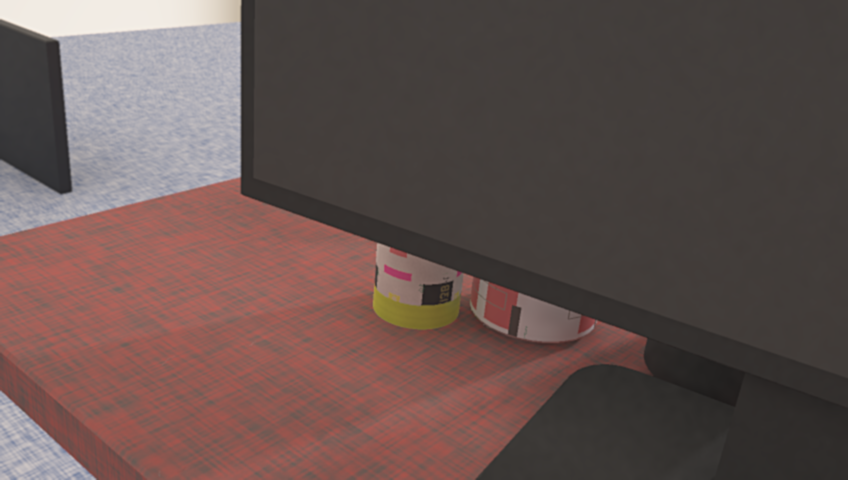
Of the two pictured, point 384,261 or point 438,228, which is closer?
point 438,228

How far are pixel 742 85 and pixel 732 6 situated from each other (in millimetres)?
25

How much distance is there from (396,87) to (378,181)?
4.3 centimetres

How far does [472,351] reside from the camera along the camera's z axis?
0.441 metres

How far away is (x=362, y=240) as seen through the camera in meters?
0.560

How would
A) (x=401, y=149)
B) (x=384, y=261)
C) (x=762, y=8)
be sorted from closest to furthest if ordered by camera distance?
(x=762, y=8)
(x=401, y=149)
(x=384, y=261)

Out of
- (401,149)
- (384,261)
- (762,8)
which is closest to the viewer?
(762,8)

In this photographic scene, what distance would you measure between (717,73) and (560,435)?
173mm

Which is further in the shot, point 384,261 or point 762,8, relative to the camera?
point 384,261

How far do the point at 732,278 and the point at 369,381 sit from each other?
0.616 ft

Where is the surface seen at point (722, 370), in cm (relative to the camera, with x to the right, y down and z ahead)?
(14.7, 6.4, 40.4)

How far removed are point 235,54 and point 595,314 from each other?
468.4 centimetres

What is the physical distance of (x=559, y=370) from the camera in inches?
16.99

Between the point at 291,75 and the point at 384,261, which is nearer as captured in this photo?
the point at 291,75

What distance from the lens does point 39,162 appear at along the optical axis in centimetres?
266.4

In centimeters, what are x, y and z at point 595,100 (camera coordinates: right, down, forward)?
(6.2, -5.0, 29.6)

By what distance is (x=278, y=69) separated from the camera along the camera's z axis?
1.220ft

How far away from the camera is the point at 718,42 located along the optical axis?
0.268 metres

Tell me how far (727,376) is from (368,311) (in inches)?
7.65

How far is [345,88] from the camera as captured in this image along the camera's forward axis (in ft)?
1.164

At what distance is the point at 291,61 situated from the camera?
1.202ft

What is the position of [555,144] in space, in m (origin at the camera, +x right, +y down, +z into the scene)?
(0.050, -0.036, 0.310)

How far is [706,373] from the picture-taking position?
409 mm
